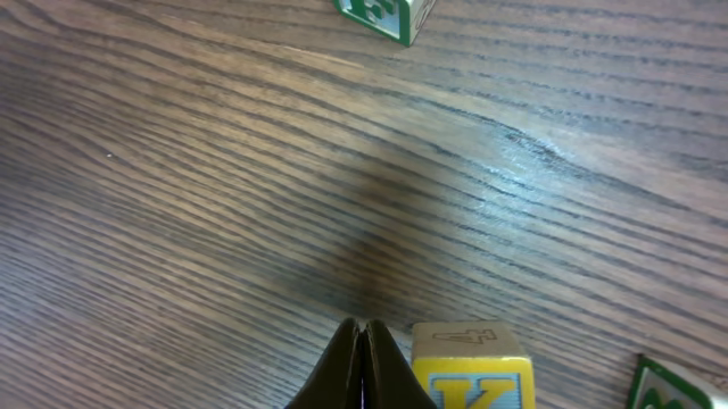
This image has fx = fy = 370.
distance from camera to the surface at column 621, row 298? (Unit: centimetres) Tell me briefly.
Maybe 11cm.
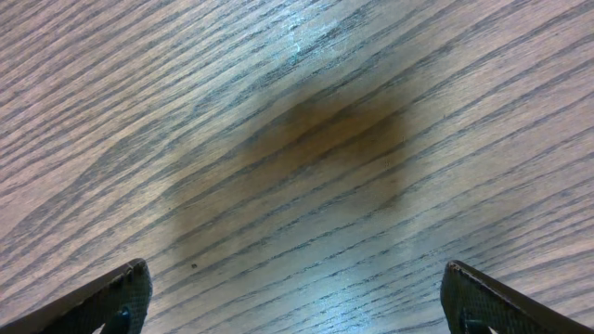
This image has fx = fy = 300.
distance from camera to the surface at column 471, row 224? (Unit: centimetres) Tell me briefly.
Maybe 12cm.
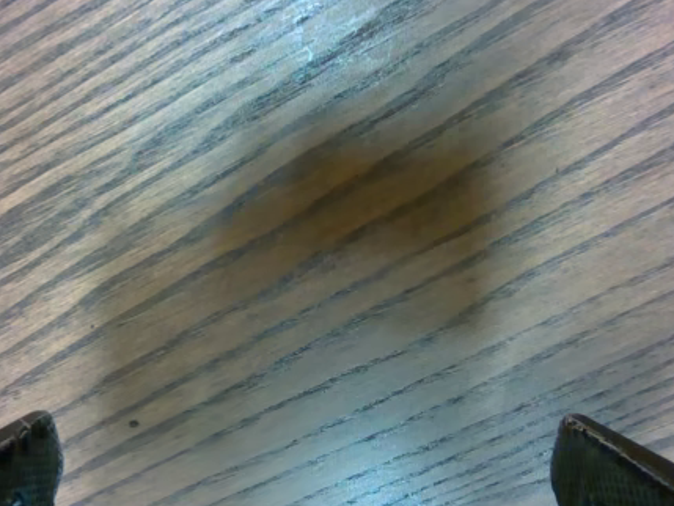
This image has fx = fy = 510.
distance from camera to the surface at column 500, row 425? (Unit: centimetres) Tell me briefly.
Maybe 13cm.
